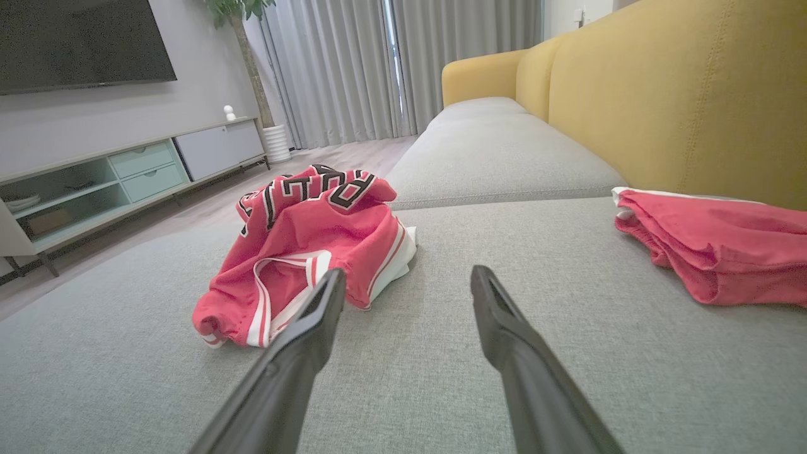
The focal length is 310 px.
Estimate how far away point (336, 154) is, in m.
3.219
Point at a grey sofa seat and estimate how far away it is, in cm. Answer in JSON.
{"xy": [494, 158], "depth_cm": 72.2}
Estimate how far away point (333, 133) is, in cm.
385.0
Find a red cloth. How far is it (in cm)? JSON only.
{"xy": [729, 243], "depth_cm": 21.4}
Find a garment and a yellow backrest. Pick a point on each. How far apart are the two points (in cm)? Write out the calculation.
Garment: at (323, 226), depth ≈ 27.2 cm
Yellow backrest: at (679, 76), depth ≈ 48.1 cm
Difference in the image plane ≈ 58.1 cm
Depth difference = 48.1 - 27.2 = 20.9 cm
Distance = √(difference in the image plane² + depth difference²) = √(58.1² + 20.9²) = 61.7 cm
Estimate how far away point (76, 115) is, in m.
1.774
